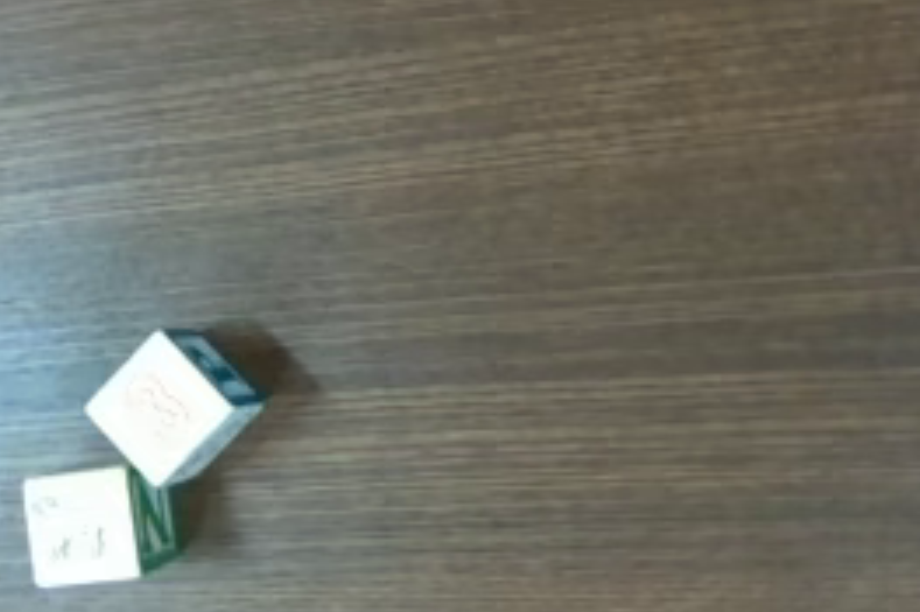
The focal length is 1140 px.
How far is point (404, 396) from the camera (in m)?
0.313
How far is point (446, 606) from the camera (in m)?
0.309
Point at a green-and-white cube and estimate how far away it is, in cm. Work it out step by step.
Location: (99, 512)
Edges: (28, 536), (170, 516)
Span in the image = sqrt((170 - 28)**2 + (536 - 516)**2) = 143 px
Actual span ~ 3.7 cm
Distance from the camera = focal length * actual span / span in the image = 1140 * 3.7 / 143 = 29.5 cm
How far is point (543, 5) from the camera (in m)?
0.308
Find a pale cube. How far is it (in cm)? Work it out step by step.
Location: (180, 400)
Edges: (123, 455), (219, 359)
Span in the image = sqrt((219 - 123)**2 + (455 - 359)**2) = 136 px
Actual span ~ 3.5 cm
Distance from the camera = focal length * actual span / span in the image = 1140 * 3.5 / 136 = 29.3 cm
